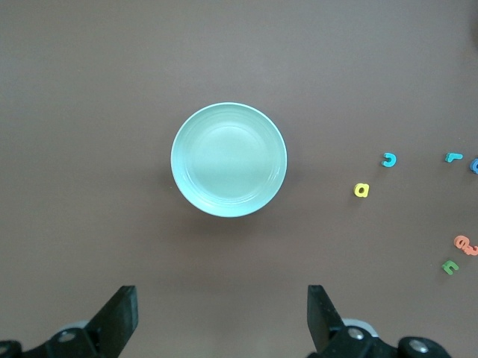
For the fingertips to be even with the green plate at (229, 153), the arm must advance 352 millimeters.
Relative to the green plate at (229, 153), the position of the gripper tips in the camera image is lower.
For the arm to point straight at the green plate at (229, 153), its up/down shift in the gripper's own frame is 82 millimeters up.
